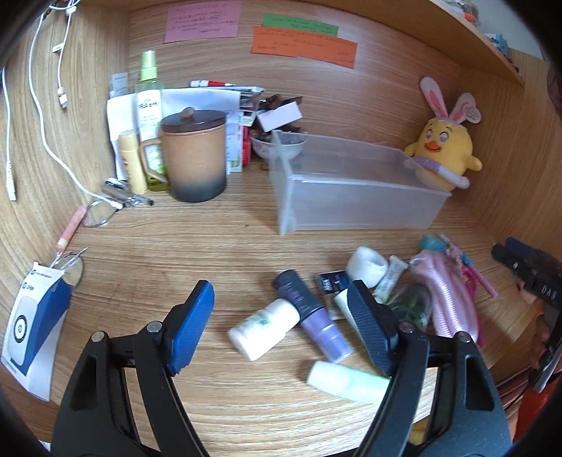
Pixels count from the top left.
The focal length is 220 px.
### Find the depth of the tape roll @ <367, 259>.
190 mm.

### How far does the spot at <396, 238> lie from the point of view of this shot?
272 mm.

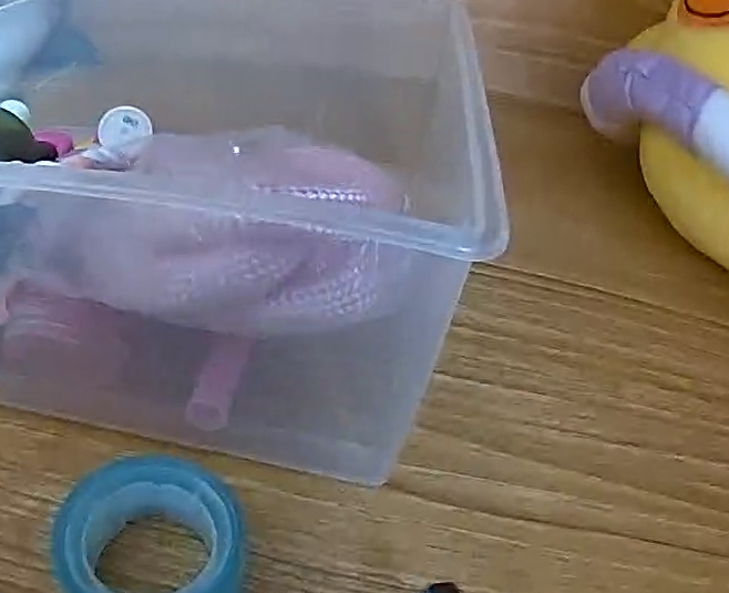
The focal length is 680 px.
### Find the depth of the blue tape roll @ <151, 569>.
131 mm.

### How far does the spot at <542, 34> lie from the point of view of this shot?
332 mm.

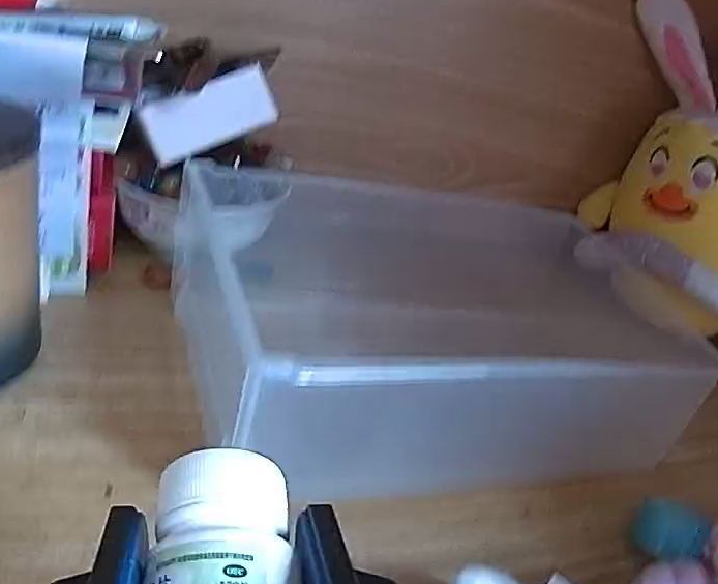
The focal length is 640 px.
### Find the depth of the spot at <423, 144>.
470 mm.

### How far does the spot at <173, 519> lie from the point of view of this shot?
100 mm.

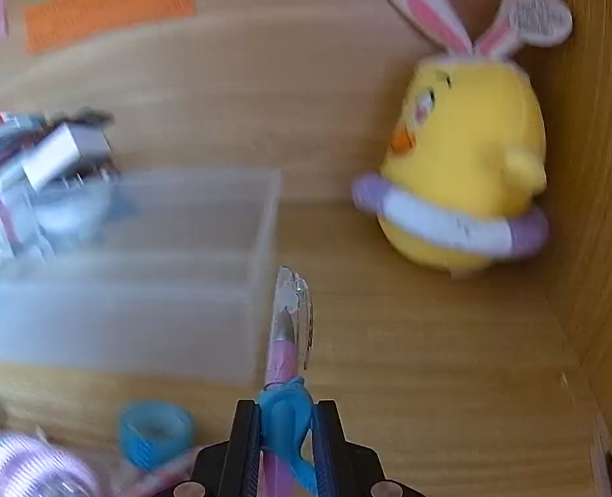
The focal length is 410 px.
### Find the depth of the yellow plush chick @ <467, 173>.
256 mm.

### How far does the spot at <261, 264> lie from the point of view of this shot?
217 mm.

